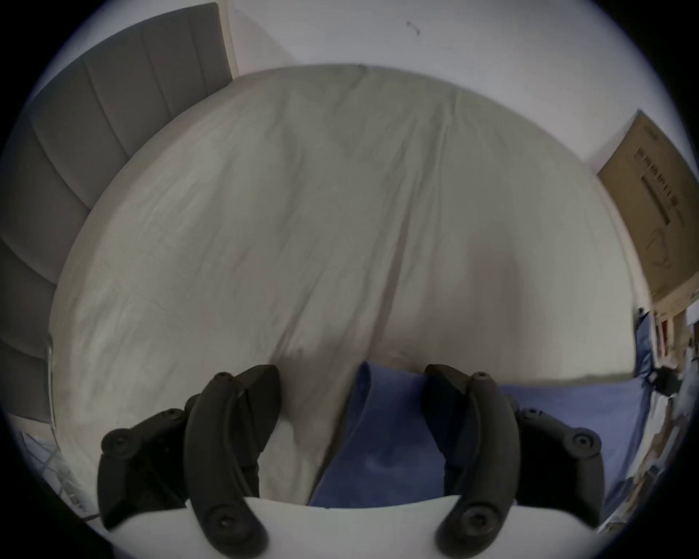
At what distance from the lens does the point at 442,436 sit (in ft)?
0.230

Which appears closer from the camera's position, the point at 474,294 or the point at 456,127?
the point at 474,294

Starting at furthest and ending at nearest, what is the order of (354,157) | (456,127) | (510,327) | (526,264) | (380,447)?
1. (456,127)
2. (354,157)
3. (526,264)
4. (510,327)
5. (380,447)

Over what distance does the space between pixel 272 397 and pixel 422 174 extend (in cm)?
19.7

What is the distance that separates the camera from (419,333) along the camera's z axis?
108 millimetres

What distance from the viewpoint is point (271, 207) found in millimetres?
138

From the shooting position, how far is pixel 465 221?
0.463ft

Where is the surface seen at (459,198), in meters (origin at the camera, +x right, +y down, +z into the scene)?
(0.092, -0.069, 0.151)

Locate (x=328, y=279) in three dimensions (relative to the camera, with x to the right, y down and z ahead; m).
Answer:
(-0.012, -0.001, 0.118)

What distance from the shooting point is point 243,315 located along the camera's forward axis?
0.108m

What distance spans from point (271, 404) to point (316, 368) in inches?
1.21

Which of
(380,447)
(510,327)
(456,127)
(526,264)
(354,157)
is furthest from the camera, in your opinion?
(456,127)

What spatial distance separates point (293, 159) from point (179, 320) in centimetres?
15.9

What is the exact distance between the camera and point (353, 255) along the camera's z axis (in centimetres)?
12.5

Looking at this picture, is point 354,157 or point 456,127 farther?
point 456,127

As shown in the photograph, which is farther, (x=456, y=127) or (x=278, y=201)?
(x=456, y=127)

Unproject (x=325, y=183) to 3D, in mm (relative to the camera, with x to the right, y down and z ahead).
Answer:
(-19, -76, 149)

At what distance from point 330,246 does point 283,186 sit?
0.229 ft

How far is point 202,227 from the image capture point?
0.132 metres

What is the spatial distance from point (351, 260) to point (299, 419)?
0.094m

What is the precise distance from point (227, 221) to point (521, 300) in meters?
0.225

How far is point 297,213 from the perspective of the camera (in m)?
0.136

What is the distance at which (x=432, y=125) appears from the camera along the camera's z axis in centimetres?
20.7
